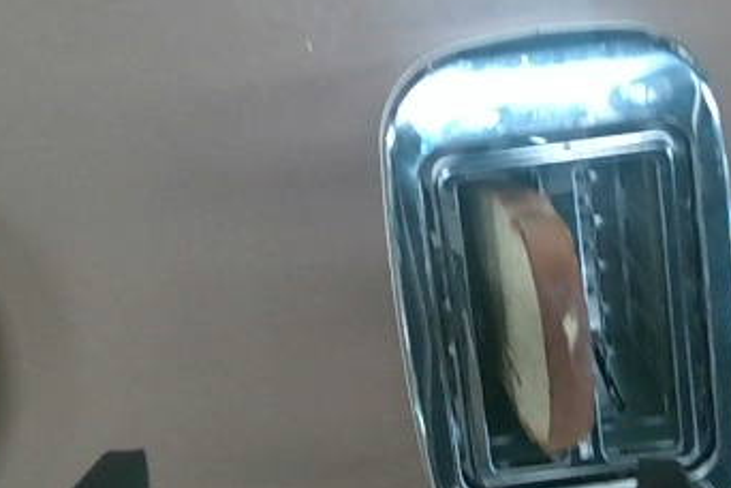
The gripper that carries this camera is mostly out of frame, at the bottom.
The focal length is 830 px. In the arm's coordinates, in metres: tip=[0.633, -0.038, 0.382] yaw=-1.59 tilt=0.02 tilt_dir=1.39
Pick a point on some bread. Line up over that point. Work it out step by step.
Bread: pixel (524, 240)
Spot straight below the gripper: (435, 255)
Offset right in the picture: about 0.037 m
Offset up in the picture: about 0.015 m
Picture right, in the arm's axes = (cos(yaw), sin(yaw)) = (cos(-1.59), sin(-1.59)) = (-0.019, -1.000)
Picture up, in the arm's axes = (-sin(yaw), cos(yaw)) = (1.000, -0.019)
Move = offset right * picture right + offset up * picture up = 0.037 * (-0.019, -1.000) + 0.015 * (1.000, -0.019) = (0.014, -0.037) m
Target = tip + move = (0.633, -0.038) + (0.014, -0.037) = (0.647, -0.075) m
Distance to move = sqrt(0.014^2 + (-0.037)^2) = 0.040 m
Already lined up (within 0.02 m)? 0.040 >= 0.02, so no
